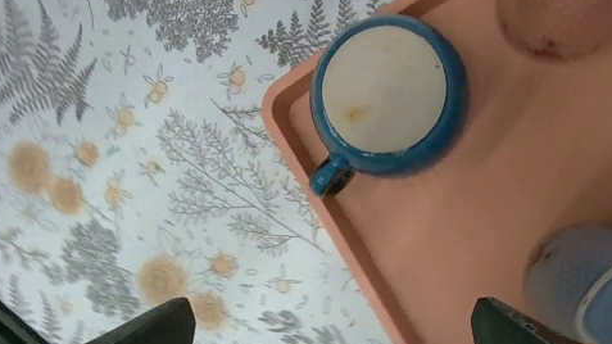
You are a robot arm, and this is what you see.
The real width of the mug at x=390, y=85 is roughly 8 centimeters.
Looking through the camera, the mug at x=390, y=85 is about 25 centimeters away.
